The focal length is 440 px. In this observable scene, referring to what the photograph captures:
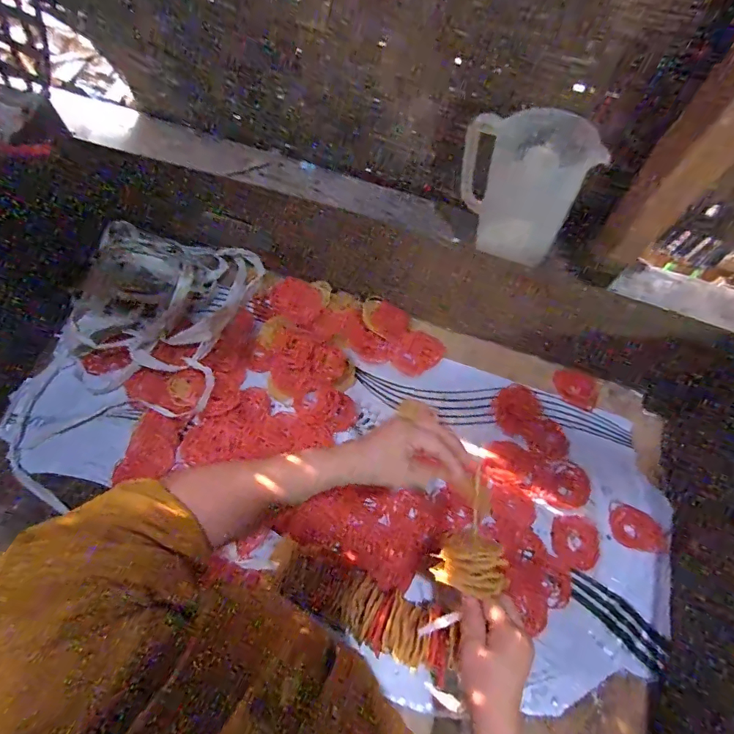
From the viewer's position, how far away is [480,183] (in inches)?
23.69

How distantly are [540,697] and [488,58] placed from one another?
0.746 metres

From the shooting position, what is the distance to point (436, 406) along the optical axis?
0.663 m

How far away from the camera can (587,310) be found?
0.646 m

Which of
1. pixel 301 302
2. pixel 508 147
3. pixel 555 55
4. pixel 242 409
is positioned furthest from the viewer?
pixel 301 302

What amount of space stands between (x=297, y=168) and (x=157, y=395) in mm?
418

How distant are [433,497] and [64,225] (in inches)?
25.28

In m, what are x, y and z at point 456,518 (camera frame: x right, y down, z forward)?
(0.119, 0.203, 0.597)

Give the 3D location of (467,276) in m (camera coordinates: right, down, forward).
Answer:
(0.148, -0.134, 0.662)

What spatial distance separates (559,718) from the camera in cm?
51.5

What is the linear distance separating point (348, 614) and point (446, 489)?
0.672ft

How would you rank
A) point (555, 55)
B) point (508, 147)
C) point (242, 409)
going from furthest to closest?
point (242, 409) → point (508, 147) → point (555, 55)

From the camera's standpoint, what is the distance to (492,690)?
39.2 cm

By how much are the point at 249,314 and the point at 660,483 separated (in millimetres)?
638

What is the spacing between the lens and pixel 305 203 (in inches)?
28.21

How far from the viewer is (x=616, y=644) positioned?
0.548 metres

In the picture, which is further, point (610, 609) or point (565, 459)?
point (565, 459)

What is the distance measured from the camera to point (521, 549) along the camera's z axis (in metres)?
0.590

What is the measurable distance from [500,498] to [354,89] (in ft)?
1.946

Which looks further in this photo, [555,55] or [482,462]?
[482,462]

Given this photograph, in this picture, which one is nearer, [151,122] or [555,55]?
[555,55]

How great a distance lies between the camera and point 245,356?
0.658 m

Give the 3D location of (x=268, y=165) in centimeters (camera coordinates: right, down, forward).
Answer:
(-16.0, -32.6, 70.0)
